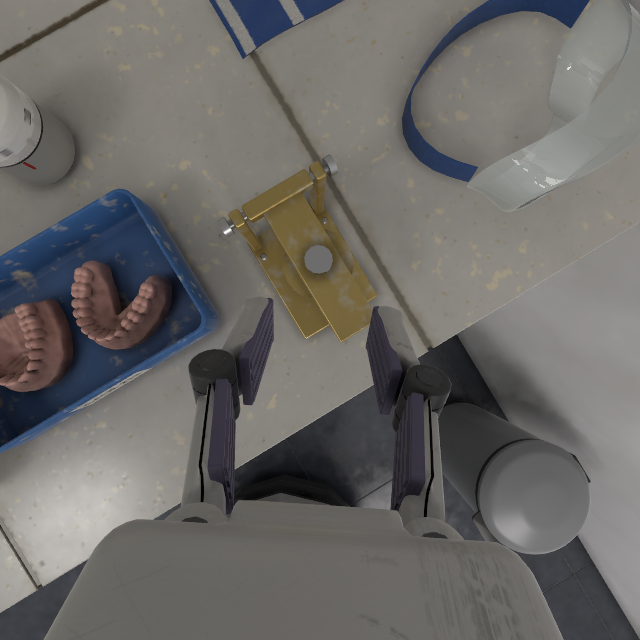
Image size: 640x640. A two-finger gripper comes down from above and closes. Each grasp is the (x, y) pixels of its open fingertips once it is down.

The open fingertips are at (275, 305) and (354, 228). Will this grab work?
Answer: Yes

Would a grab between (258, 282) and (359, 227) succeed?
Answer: Yes

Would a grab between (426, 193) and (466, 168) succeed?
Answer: Yes

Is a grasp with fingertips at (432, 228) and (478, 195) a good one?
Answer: No

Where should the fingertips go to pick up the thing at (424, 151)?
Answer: [[393, 174], [439, 143]]

